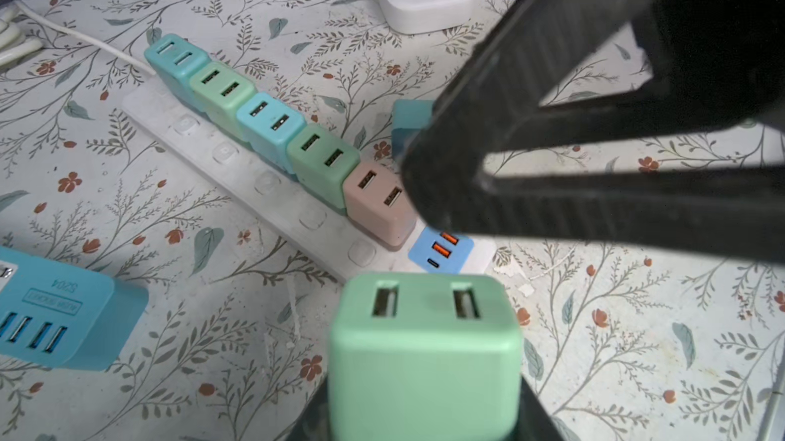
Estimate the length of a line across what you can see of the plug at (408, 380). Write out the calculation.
True size ~ 3.9 cm
Endpoints: (327, 378), (519, 384)
Size in pixels = sqrt((519 - 327)**2 + (384 - 378)**2) = 192 px
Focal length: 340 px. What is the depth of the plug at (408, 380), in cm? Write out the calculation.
Depth = focal length * true size / size in pixels = 340 * 3.9 / 192 = 6.9 cm
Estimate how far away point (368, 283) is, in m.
0.082
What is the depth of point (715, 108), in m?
0.089
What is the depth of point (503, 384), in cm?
6.7
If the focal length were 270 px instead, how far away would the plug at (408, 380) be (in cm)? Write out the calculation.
Depth = focal length * true size / size in pixels = 270 * 3.9 / 192 = 5.5 cm
